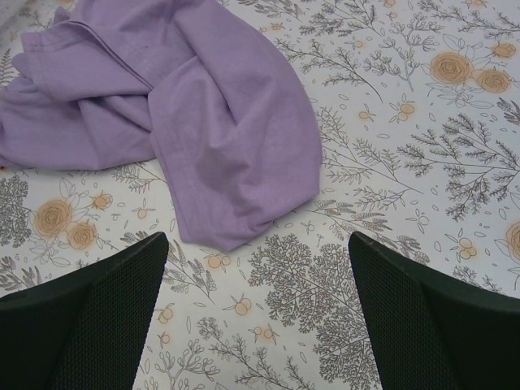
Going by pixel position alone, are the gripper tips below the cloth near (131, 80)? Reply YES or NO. YES
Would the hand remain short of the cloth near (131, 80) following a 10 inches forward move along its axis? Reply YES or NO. NO
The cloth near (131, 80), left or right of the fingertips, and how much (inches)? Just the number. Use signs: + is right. -4.9
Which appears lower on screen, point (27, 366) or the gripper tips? point (27, 366)
